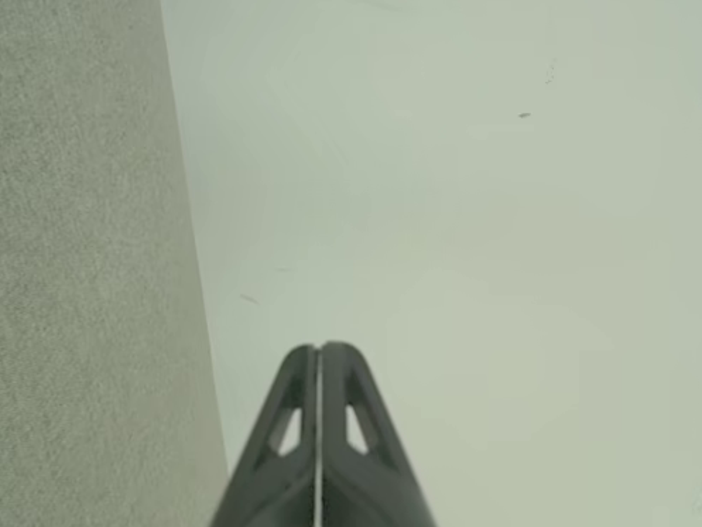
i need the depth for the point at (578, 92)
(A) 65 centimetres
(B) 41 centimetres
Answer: B
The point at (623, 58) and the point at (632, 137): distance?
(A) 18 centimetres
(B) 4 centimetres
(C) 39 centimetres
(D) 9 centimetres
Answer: B
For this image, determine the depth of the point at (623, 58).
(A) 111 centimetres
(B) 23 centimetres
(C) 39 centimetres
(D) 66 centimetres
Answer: C
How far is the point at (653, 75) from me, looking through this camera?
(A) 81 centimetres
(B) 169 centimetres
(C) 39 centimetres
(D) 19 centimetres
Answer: C
